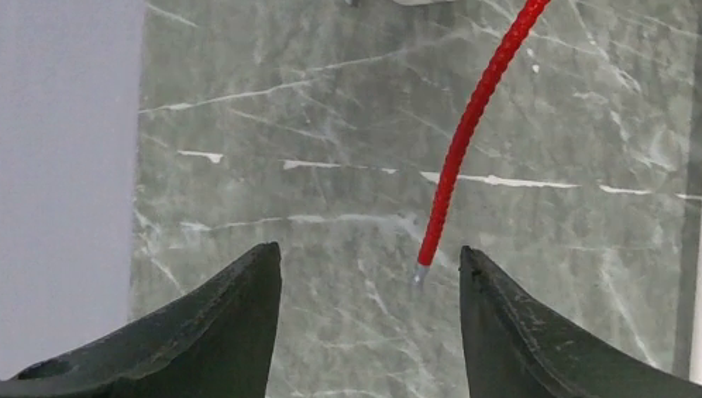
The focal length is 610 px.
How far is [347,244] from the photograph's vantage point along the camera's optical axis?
0.43 metres

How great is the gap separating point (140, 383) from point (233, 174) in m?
0.42

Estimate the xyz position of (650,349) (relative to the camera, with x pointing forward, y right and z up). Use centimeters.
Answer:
(33.2, 16.9, -8.5)

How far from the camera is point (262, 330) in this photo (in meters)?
0.13

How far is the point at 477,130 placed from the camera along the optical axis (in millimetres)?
380

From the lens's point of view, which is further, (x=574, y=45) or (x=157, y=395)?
(x=574, y=45)

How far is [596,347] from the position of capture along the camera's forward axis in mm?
85

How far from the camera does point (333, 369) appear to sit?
44.3 centimetres

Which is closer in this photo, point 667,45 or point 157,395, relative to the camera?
point 157,395

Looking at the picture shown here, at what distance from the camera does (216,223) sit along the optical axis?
0.50 metres

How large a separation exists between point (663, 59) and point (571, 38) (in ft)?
0.17

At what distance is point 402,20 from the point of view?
0.41m

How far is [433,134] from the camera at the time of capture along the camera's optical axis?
0.40 m

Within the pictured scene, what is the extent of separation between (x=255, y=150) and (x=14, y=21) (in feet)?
0.63

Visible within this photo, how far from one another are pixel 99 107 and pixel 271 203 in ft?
0.56

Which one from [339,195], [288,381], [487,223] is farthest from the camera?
[288,381]

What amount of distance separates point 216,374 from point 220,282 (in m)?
0.02

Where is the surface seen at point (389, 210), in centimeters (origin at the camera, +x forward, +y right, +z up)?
(41.5, 2.7, -0.8)

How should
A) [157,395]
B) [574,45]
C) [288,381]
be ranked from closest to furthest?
[157,395] → [574,45] → [288,381]

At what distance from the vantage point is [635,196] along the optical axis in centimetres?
33.3

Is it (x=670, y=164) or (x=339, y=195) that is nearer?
(x=670, y=164)

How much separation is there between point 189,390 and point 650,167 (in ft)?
1.03

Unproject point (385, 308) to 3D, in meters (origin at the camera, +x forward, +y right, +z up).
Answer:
(0.419, 0.024, -0.075)
